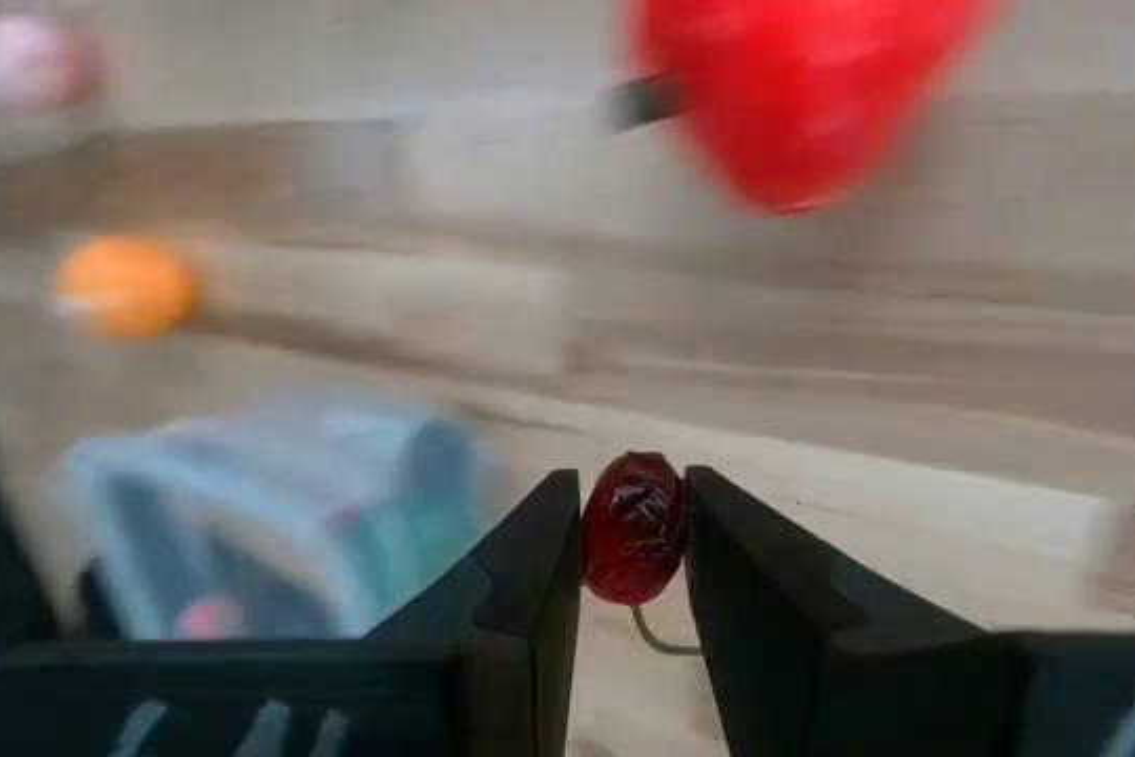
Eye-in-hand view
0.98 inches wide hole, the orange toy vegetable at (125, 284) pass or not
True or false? false
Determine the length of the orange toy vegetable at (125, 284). around 2.3 inches
